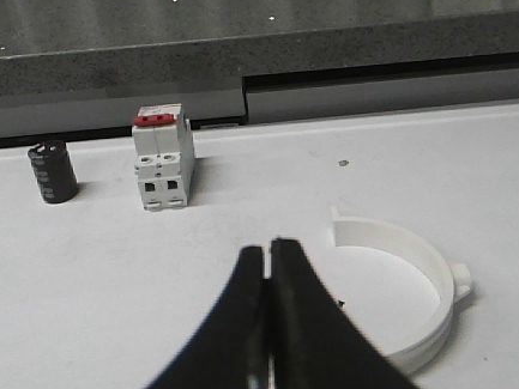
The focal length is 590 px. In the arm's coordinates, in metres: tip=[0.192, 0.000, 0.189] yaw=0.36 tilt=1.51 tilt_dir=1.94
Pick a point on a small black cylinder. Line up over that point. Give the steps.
Small black cylinder: at (50, 164)
Spot straight below the gripper: below the image
Offset right in the image ≈ -0.192 m
Offset up in the image ≈ 0.329 m
Image right, in the arm's axes = (cos(yaw), sin(yaw)) = (cos(0.36), sin(0.36)) = (0.936, 0.352)
Image up, in the arm's axes = (-sin(yaw), cos(yaw)) = (-0.352, 0.936)
Move = offset right * image right + offset up * image up = -0.192 * (0.936, 0.352) + 0.329 * (-0.352, 0.936) = (-0.296, 0.240) m
New position = tip + move = (0.192, 0.000) + (-0.296, 0.240) = (-0.104, 0.240) m
Distance to move = sqrt((-0.296)^2 + 0.240^2) = 0.381 m
Lined up to begin with (within 0.02 m)? 0.381 >= 0.02, so no
